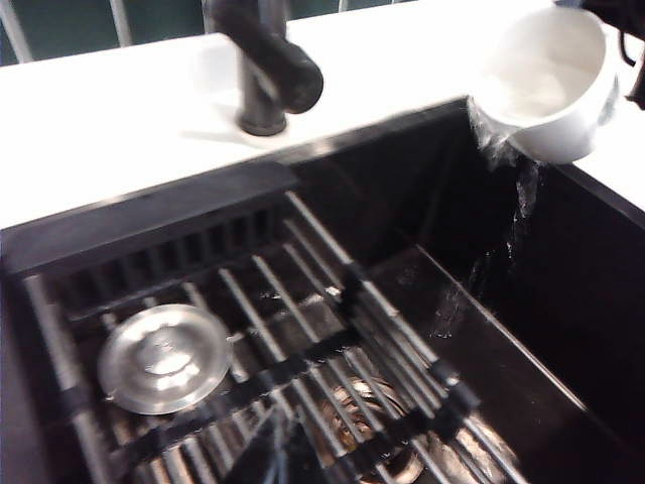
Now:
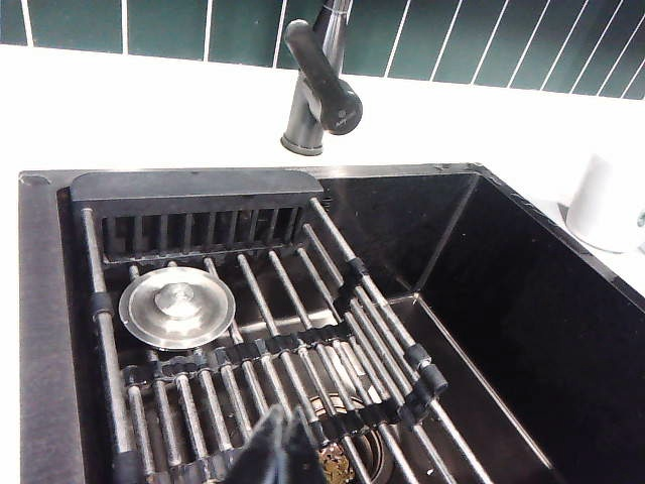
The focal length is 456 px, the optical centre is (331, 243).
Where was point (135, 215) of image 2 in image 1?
[89, 267]
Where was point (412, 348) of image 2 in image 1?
[436, 364]
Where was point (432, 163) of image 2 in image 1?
[415, 109]
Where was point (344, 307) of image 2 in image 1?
[348, 312]
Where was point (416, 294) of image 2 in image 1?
[420, 247]
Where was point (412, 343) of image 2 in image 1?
[434, 358]
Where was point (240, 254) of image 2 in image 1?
[221, 269]
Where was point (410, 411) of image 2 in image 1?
[442, 429]
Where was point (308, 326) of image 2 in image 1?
[314, 339]
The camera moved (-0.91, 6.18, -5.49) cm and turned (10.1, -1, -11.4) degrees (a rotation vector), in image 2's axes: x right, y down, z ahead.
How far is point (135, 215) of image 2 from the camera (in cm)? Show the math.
In image 1: (89, 267)
Lens distortion: small
With the camera's turn undone = (89, 267) rotated by (-10.1, 1, 11.4) degrees = (87, 300)
Disparity in y = 300 - 215 = 85 px
Pixels from centre = 300 - 243 = 57 px
Depth = (focal length * move down - pixels from centre * move ahead) / disparity = (456 * 6.18 - 57 * (-5.49)) / 85 = (2818.08 - (-312.93)) / 85 = 3131.01 / 85 = 36.8 cm
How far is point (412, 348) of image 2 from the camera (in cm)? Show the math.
In image 1: (436, 364)
Lens distortion: small
With the camera's turn undone = (436, 364) rotated by (-10.1, 1, 11.4) degrees = (416, 477)
Disparity in y = 477 - 348 = 129 px
Pixels from centre = 477 - 243 = 234 px
Depth = (focal length * move down - pixels from centre * move ahead) / disparity = (456 * 6.18 - 234 * (-5.49)) / 129 = (2818.08 - (-1284.66)) / 129 = 4102.74 / 129 = 31.8 cm
